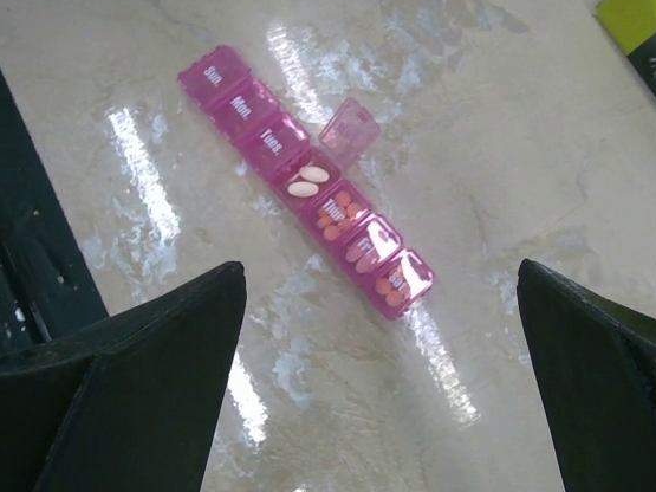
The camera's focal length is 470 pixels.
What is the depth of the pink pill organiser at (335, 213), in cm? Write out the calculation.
Real span ≈ 19.1 cm
Edges: (229, 47), (432, 280)
Apparent span = √((432 - 229)² + (280 - 47)²) = 309 px
Depth = focal length × real span / apparent span = 470 × 19.1 / 309 = 29.1 cm
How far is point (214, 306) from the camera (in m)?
0.121
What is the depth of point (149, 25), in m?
0.308
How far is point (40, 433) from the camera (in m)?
0.060
